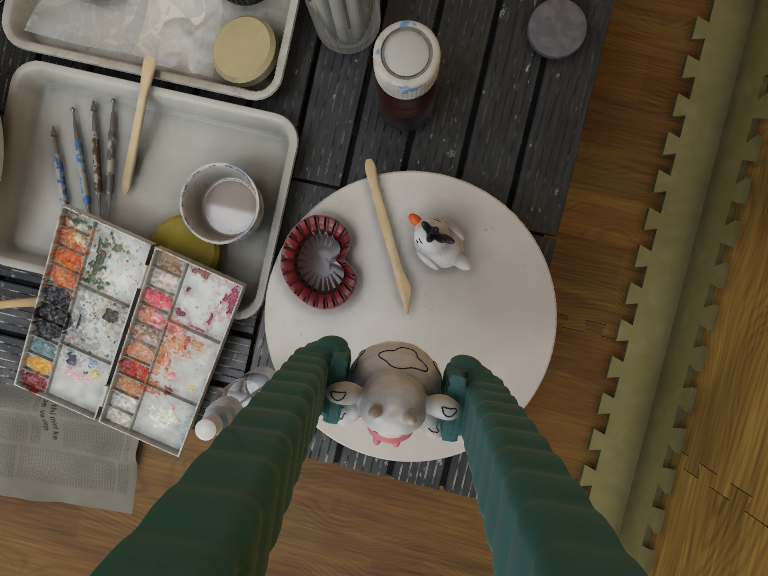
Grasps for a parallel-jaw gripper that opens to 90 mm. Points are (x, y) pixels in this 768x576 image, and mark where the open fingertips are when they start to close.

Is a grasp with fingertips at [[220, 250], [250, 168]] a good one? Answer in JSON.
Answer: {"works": true}

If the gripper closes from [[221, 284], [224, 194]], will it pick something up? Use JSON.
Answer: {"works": false, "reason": "blocked"}

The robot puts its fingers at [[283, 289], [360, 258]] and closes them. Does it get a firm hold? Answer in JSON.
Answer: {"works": true}

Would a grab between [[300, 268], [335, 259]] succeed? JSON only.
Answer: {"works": false, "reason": "too_narrow"}

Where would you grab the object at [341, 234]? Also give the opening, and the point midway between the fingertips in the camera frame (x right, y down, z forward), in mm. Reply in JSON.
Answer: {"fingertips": [[271, 271], [364, 255]], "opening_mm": 86, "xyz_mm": [-60, -22, 434]}

